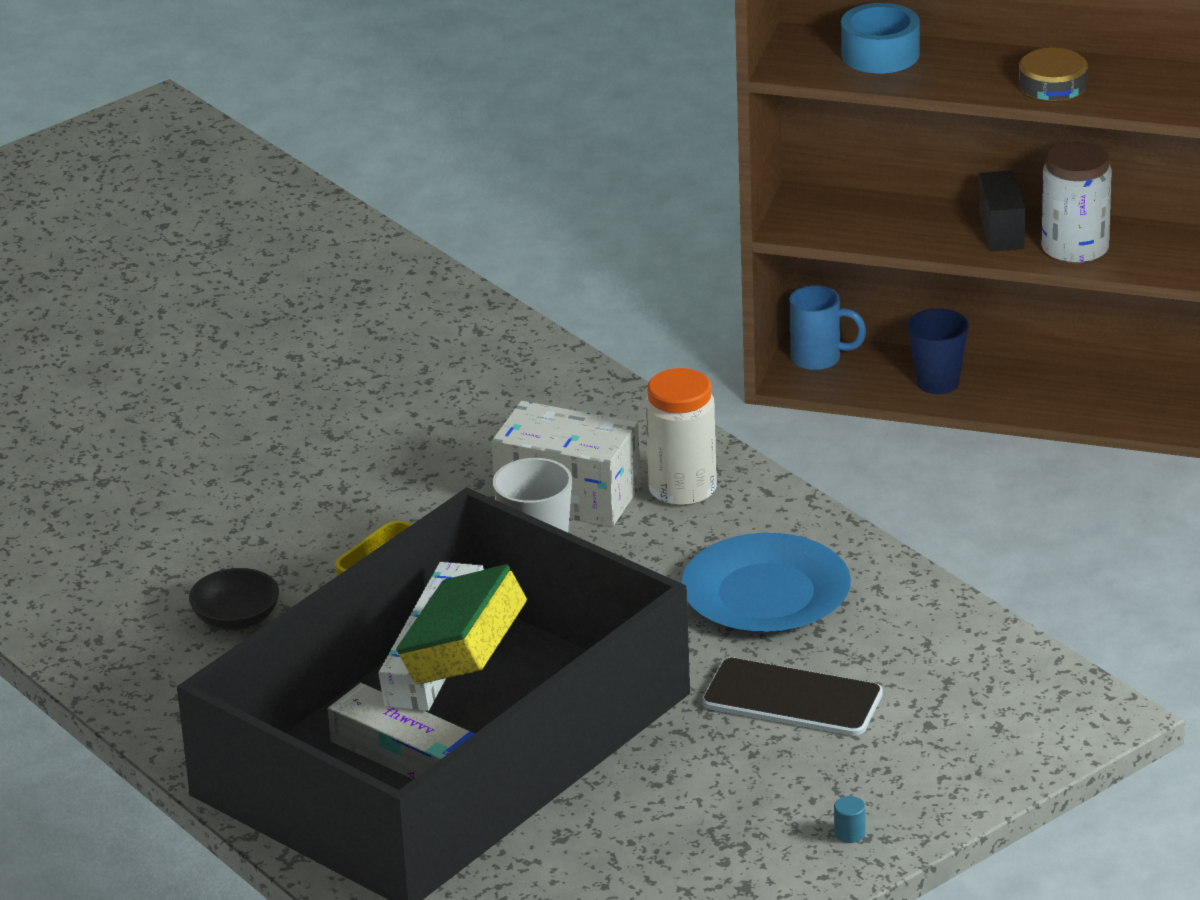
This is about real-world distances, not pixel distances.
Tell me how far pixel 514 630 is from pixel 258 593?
24.9cm

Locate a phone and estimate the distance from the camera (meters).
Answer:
[792,696], 3.815 meters

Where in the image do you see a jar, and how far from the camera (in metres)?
(680,437), 4.035 metres

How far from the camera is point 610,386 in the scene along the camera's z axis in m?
4.27

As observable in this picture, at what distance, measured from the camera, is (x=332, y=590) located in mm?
3792

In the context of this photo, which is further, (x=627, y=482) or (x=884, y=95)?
(x=884, y=95)

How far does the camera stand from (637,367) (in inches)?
225.31

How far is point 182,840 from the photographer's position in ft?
16.14

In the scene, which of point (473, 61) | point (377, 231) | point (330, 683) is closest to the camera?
point (330, 683)

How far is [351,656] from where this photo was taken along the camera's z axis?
3848mm

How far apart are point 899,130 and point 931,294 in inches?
9.80

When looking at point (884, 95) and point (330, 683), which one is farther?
point (884, 95)

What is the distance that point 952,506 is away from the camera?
542.1 cm

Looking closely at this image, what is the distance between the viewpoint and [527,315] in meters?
4.38

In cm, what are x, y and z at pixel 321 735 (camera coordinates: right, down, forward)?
(-24.9, 25.5, 380.3)

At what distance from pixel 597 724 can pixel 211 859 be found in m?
1.26

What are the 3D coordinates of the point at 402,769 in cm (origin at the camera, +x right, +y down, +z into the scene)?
(-17.4, 28.1, 374.7)

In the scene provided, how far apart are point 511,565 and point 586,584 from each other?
0.09 meters

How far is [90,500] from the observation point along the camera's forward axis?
4134 mm
